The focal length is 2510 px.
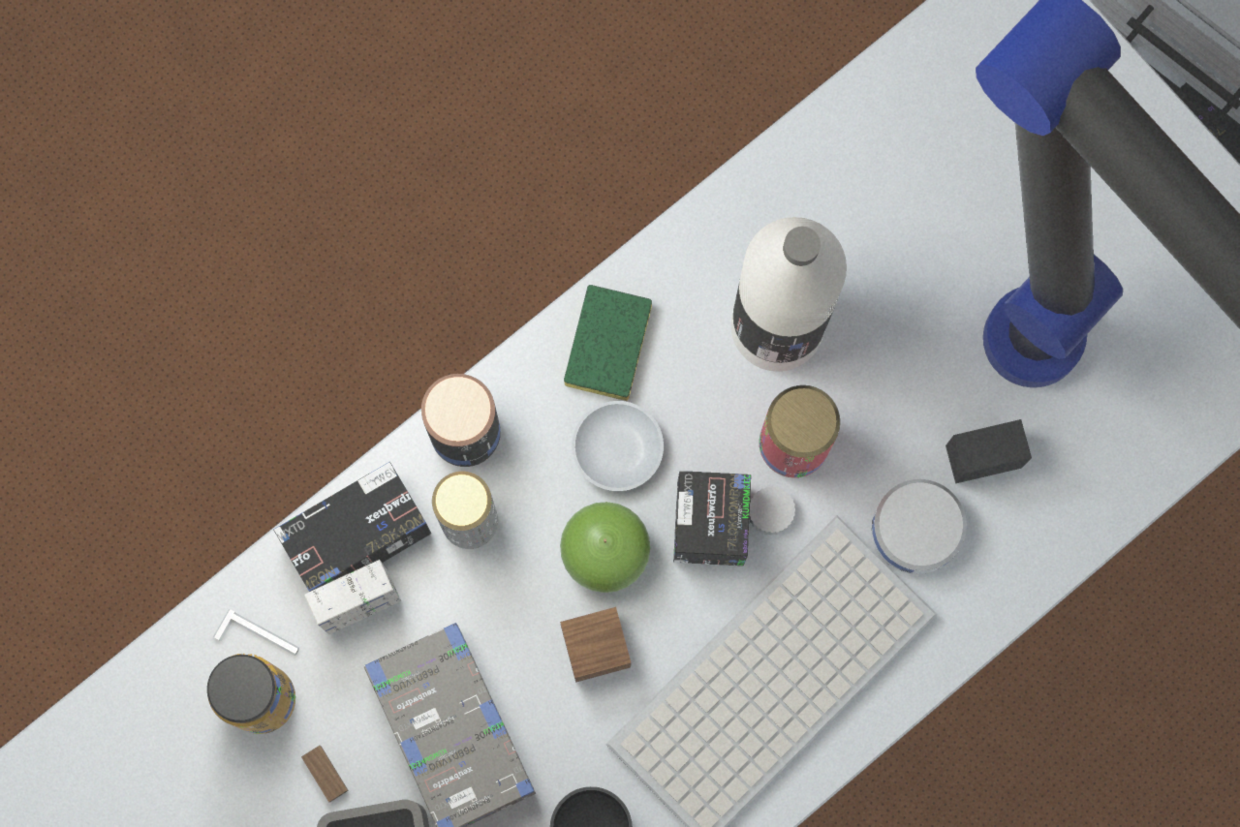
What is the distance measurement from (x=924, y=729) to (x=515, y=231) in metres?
0.839

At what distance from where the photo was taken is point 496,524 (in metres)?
2.314

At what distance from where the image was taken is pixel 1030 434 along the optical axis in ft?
7.725

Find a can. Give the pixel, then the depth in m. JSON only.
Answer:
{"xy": [918, 526], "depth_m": 2.303}

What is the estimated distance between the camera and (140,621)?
3218mm

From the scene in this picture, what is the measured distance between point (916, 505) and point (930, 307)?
20.0 cm

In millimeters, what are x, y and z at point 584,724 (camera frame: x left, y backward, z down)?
(32, -2303, 286)

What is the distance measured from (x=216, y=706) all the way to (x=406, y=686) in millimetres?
176

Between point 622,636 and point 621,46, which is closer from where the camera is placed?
point 622,636

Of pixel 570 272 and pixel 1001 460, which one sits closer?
pixel 1001 460

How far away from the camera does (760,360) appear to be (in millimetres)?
2334

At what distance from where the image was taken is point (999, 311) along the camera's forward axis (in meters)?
2.340

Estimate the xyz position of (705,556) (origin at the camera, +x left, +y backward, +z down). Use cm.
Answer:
(-7.8, -227.5, 13.0)

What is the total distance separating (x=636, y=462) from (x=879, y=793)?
3.267 ft

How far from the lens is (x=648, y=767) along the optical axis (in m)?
2.279

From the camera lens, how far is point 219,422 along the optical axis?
326.6 centimetres

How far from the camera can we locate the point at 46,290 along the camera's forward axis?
10.817ft
